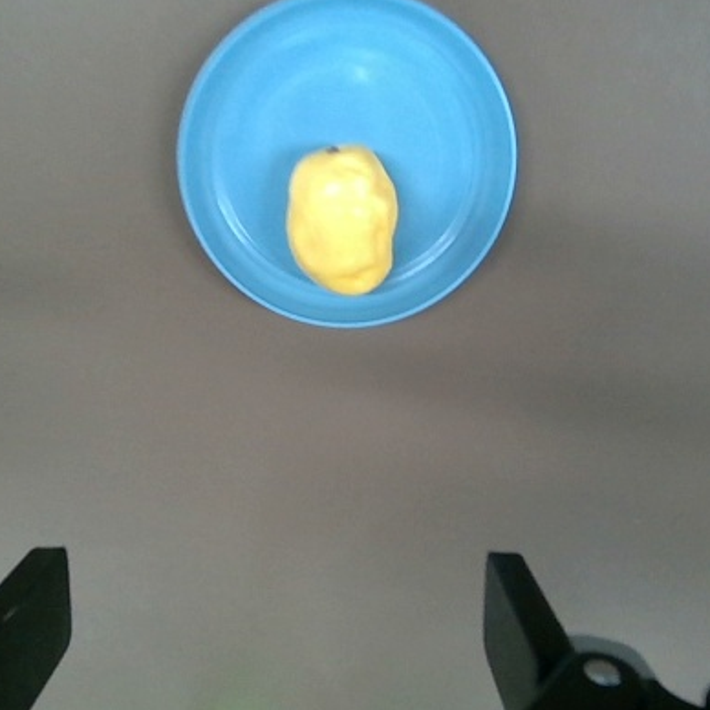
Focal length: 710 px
Estimate how far from the lens the light-blue plate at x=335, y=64 is. Give it in inches. A rough figure will do. Number only. Answer: 16
is the light-blue plate left of the jaws
(yes/no) Answer: no
vertical offset of the light-blue plate from the tool axis in the gripper's frame? Give it in inches. A rough figure will do. Number only. Count up as positive. Answer: 7
